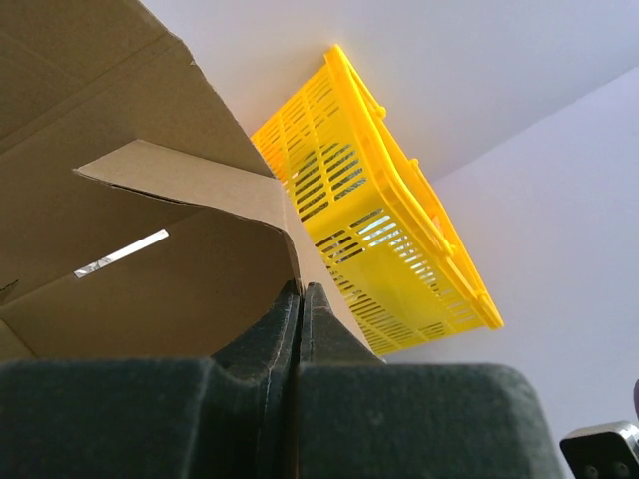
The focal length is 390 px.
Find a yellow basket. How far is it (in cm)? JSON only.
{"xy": [375, 220], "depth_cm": 42.1}
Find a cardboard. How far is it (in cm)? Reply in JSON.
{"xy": [83, 197], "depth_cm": 17.5}
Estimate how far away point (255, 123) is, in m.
0.639
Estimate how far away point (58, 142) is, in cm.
15.2
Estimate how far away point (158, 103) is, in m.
0.141
